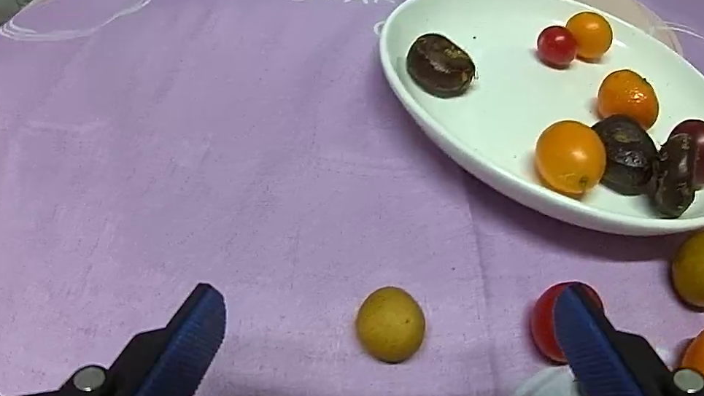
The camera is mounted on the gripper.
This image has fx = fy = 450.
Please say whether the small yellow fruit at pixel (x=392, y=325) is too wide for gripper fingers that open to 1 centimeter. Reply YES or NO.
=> YES
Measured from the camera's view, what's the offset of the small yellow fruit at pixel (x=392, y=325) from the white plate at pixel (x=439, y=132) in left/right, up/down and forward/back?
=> 2.1 centimeters left, then 6.9 centimeters down, then 5.0 centimeters back
